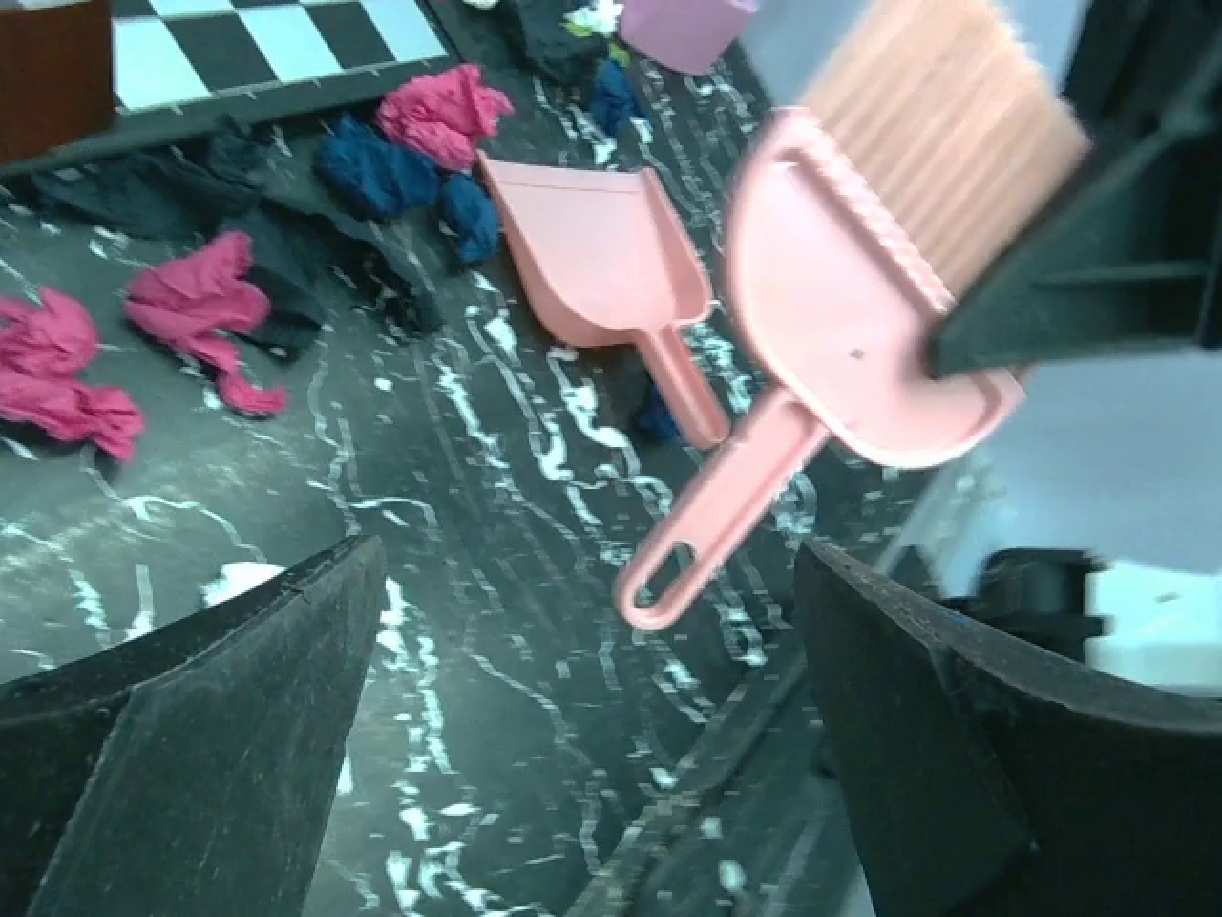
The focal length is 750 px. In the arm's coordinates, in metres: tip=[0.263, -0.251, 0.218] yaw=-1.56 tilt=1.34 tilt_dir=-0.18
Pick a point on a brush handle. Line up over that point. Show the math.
Brush handle: at (778, 438)
Spot straight below the gripper: (263, 660)
Offset right in the picture: about 0.074 m
Offset up in the picture: about 0.050 m
Picture right, in the arm's axes = (cos(yaw), sin(yaw)) = (cos(-1.56), sin(-1.56)) = (0.011, -1.000)
Picture up, in the arm's axes = (-sin(yaw), cos(yaw)) = (1.000, 0.011)
Move = offset right * picture right + offset up * picture up = 0.074 * (0.011, -1.000) + 0.050 * (1.000, 0.011) = (0.051, -0.073) m
Goal = tip + move = (0.263, -0.251) + (0.051, -0.073) = (0.314, -0.324) m
Distance to move = sqrt(0.051^2 + (-0.073)^2) = 0.089 m
Already lined up (within 0.02 m)? 0.089 >= 0.02, so no
